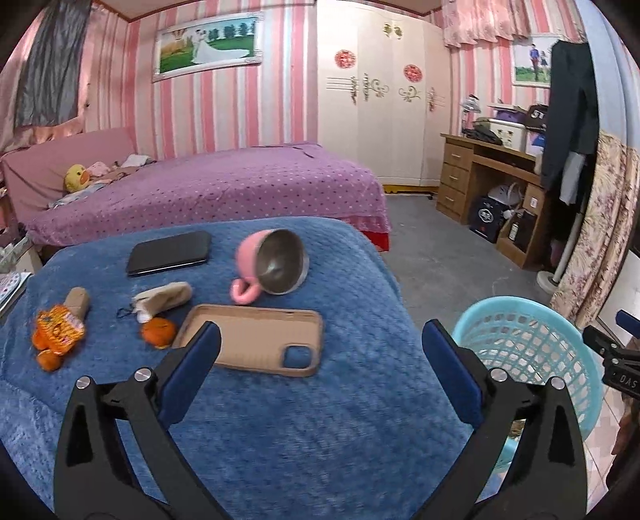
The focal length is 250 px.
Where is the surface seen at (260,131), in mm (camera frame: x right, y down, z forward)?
(-684, -1418, 2534)

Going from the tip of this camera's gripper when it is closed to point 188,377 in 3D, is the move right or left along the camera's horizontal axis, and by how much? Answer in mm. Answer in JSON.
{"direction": "left", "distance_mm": 48}

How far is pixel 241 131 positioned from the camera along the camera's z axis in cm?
248.9

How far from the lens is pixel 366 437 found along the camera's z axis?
0.144 meters

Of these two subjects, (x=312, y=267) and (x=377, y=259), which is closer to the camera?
(x=312, y=267)

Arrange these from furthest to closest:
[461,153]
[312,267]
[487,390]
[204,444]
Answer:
1. [461,153]
2. [312,267]
3. [204,444]
4. [487,390]

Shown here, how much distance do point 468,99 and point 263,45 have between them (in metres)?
2.237

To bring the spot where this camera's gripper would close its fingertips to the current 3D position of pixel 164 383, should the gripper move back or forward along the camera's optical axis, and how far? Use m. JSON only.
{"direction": "back", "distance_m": 0.069}

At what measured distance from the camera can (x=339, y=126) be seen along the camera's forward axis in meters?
2.132

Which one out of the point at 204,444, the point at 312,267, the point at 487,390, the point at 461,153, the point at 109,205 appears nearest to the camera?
the point at 487,390

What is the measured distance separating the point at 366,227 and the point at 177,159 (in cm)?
193.2

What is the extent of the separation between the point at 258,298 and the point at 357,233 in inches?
11.06

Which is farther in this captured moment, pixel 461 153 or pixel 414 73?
pixel 414 73

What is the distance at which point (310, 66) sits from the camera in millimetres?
2255

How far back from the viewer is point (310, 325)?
0.245 meters

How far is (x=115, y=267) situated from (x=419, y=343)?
1.564 feet

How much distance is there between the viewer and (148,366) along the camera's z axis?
0.187 meters

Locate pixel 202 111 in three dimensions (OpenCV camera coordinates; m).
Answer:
(-1.346, -1.638, 2.254)

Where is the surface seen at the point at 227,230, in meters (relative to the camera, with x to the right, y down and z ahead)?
(-0.165, -0.043, 0.421)

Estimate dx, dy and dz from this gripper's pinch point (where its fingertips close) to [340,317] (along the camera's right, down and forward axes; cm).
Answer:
(2.2, 3.3, 12.6)

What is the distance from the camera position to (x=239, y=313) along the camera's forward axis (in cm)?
25.7

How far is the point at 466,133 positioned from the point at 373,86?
101.1 centimetres

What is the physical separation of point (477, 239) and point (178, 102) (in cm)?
331.3

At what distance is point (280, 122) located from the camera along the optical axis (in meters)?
2.538

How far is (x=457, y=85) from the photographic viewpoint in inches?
79.05

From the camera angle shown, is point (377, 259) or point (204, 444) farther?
point (377, 259)

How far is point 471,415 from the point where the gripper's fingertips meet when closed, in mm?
91
